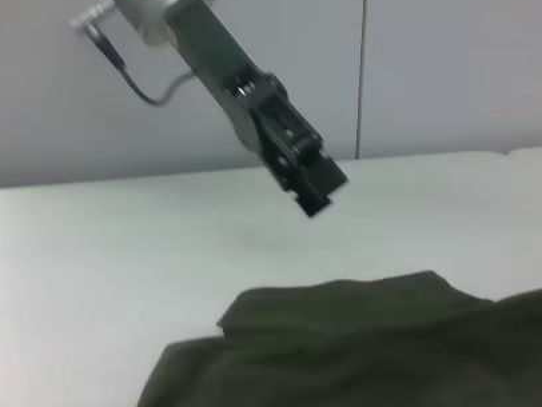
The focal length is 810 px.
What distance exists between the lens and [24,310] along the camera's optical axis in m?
0.583

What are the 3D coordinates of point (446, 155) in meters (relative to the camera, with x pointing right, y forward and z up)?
(0.192, 0.900, 0.053)

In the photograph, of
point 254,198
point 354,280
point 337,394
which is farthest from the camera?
point 254,198

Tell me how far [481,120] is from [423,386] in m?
0.495

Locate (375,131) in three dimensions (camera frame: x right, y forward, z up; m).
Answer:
(0.116, 0.901, 0.080)

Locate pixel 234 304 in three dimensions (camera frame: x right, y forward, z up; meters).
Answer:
(-0.027, 0.591, -0.074)

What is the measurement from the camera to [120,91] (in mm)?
818

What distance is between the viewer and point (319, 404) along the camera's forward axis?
1.576 feet

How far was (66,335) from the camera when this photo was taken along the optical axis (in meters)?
0.552

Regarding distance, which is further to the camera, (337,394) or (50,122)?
(50,122)

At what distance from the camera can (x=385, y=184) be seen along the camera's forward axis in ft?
2.676

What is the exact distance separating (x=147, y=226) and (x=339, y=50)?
29.0cm

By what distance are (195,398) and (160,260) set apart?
7.55 inches

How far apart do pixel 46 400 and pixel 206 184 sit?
364 mm

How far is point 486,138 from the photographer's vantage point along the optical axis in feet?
3.078

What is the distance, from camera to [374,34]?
0.855 m

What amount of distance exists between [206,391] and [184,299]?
12.0cm

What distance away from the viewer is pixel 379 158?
889 millimetres

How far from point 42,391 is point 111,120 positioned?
393 mm

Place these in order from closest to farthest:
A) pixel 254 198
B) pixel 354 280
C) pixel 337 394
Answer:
pixel 337 394, pixel 354 280, pixel 254 198

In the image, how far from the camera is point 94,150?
2.756 feet

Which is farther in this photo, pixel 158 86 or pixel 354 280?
pixel 158 86

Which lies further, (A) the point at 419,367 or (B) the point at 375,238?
(B) the point at 375,238
